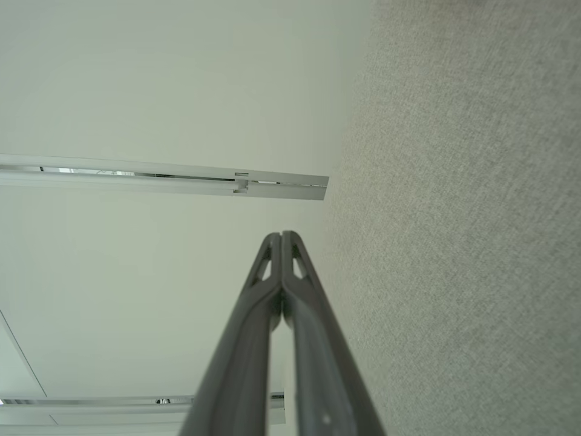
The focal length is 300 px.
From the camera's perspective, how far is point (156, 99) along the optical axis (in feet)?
2.12

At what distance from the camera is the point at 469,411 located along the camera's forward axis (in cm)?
16.2

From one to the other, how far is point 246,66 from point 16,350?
116.6 cm

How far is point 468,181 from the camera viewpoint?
0.566 feet

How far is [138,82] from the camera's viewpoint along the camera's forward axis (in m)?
0.62

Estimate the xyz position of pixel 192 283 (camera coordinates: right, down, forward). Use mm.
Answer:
(-300, 203, 898)

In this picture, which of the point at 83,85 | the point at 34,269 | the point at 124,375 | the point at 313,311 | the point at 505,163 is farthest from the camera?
the point at 124,375

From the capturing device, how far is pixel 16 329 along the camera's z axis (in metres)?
0.87

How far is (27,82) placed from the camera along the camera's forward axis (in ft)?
1.91

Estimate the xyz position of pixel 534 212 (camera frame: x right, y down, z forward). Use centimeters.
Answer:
(10.8, -0.3, 13.7)

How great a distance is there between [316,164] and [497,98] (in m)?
0.64

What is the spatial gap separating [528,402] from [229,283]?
85.6 cm

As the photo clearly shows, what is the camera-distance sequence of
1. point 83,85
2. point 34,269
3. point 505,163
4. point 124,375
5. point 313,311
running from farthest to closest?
point 124,375, point 34,269, point 83,85, point 505,163, point 313,311

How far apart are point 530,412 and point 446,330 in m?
0.05

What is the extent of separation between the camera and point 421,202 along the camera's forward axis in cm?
20.9

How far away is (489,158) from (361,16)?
0.61m

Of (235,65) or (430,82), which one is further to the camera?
(235,65)

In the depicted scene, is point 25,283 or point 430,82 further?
point 25,283

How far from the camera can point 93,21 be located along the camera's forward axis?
55.4 centimetres

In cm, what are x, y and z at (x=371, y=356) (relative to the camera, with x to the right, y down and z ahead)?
(6.9, 11.9, 25.9)

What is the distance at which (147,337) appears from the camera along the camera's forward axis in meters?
0.97

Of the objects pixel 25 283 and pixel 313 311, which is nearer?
pixel 313 311

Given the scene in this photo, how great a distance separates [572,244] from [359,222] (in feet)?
0.60
